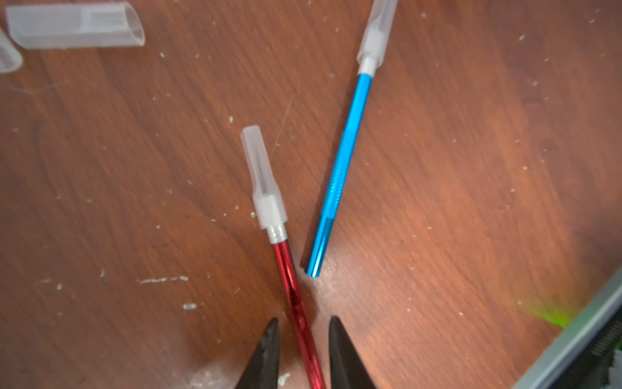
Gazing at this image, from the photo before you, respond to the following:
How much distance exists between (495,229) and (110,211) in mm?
208

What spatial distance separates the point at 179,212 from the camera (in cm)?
9.8

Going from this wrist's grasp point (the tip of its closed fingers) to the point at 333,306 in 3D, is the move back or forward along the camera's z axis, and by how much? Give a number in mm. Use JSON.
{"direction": "forward", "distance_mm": 18}

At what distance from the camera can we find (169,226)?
9.7 centimetres

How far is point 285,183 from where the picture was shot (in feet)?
0.354

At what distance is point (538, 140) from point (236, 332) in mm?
215

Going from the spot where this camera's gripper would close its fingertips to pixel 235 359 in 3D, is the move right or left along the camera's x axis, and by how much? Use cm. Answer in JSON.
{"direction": "left", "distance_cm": 3.3}

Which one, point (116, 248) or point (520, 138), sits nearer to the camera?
point (116, 248)

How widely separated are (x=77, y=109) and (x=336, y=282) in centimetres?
13.4

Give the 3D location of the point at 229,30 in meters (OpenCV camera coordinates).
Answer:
(-0.036, -0.075, 0.102)

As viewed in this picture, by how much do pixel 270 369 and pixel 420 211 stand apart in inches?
4.15

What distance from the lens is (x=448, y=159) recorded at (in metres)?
0.130

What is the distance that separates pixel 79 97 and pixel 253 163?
0.074m

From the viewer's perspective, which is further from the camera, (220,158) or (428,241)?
(428,241)

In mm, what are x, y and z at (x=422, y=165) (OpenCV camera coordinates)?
(67, -19, 126)

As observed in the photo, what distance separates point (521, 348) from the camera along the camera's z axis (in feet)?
0.468

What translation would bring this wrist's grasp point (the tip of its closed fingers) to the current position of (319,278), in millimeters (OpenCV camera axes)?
(7, -13, 16)

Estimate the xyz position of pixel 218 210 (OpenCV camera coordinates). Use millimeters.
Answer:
(-41, 4, 101)

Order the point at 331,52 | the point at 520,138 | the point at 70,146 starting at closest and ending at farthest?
the point at 70,146 → the point at 331,52 → the point at 520,138

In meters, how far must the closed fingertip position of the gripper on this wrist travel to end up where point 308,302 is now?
0.015

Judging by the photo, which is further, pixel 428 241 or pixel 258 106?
pixel 428 241

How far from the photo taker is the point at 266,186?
3.90 inches

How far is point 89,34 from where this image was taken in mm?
88

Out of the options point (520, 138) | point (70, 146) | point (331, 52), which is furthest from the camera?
point (520, 138)

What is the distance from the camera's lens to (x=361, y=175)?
0.117 meters

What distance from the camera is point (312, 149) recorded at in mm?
111

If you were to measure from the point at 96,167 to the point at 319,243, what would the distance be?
0.100m
